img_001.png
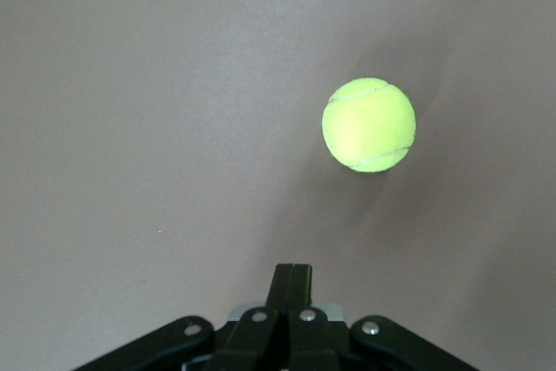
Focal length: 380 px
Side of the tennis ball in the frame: right.
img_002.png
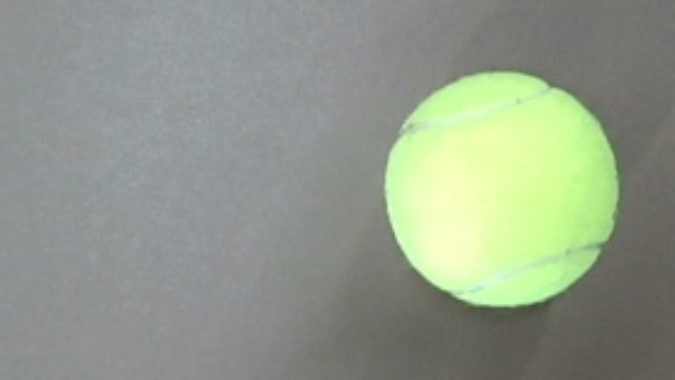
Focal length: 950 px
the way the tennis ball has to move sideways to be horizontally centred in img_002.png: left.
